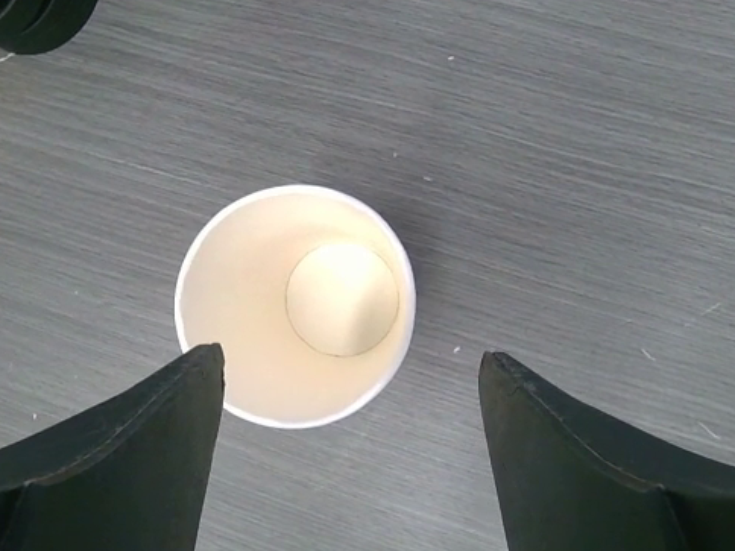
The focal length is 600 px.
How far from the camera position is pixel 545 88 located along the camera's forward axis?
12.10 inches

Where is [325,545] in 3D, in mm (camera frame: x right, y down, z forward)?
(-23, 148, 320)

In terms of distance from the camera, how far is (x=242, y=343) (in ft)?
0.820

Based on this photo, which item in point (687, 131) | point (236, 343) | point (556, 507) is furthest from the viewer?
point (687, 131)

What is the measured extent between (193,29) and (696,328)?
1.020ft

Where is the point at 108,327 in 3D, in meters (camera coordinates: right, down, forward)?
(-0.149, 0.030, 0.338)

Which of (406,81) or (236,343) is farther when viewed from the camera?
(406,81)

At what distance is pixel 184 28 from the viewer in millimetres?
334

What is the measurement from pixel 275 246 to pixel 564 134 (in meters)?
0.158

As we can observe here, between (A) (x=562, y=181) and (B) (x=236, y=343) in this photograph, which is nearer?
(B) (x=236, y=343)

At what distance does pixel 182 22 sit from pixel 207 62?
28 millimetres

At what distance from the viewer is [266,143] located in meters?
0.327

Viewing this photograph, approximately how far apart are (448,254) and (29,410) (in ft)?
0.856

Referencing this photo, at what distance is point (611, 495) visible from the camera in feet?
0.238

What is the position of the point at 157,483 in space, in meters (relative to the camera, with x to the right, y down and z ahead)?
(-0.037, 0.036, 0.101)

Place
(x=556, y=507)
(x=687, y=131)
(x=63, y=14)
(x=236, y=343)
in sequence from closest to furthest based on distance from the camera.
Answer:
1. (x=556, y=507)
2. (x=236, y=343)
3. (x=687, y=131)
4. (x=63, y=14)

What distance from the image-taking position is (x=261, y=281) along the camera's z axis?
27.8 centimetres

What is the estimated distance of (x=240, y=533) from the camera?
32.6 centimetres

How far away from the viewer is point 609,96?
30.3 cm

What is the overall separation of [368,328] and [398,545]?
0.388 feet

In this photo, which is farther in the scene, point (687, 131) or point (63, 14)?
point (63, 14)

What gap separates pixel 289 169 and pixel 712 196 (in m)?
0.217

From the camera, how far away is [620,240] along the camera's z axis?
0.990 feet
